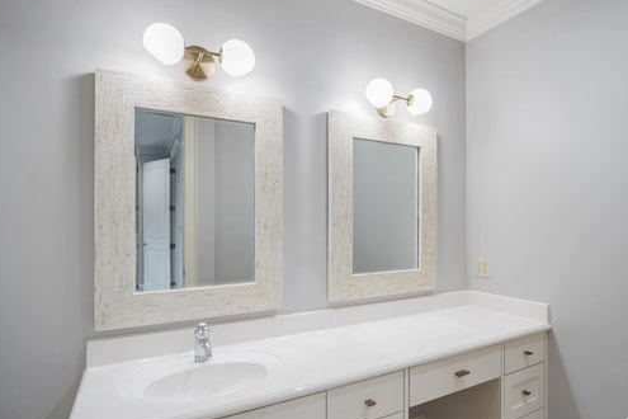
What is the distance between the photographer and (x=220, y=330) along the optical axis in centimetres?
144

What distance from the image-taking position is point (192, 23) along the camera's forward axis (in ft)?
4.92

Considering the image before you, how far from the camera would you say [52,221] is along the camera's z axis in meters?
1.29

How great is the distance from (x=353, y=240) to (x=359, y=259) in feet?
0.34

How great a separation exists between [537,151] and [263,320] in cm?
154

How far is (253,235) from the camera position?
154 centimetres

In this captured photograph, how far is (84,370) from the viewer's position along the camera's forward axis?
1.28 metres

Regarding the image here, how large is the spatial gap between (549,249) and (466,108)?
3.14ft

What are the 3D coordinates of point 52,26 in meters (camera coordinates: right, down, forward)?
(-0.85, -0.60, 1.32)

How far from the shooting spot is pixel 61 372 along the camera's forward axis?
1.26 m

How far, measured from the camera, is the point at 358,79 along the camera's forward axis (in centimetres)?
181

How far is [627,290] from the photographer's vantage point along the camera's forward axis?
1.37 metres

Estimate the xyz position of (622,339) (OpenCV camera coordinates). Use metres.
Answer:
(1.30, 0.55, 1.38)

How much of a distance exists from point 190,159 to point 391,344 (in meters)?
1.08

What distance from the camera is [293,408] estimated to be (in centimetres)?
106

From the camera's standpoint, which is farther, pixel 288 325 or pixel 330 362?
pixel 288 325

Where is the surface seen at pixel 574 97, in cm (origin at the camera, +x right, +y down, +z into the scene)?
(120, -51, 159)

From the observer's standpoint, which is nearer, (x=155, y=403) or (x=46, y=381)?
(x=155, y=403)

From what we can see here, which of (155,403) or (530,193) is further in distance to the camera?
(530,193)

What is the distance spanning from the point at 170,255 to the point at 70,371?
0.49 metres

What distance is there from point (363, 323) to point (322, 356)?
1.50 ft

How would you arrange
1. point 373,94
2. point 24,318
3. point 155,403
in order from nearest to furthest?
point 155,403
point 24,318
point 373,94

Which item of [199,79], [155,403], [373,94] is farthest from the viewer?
[373,94]
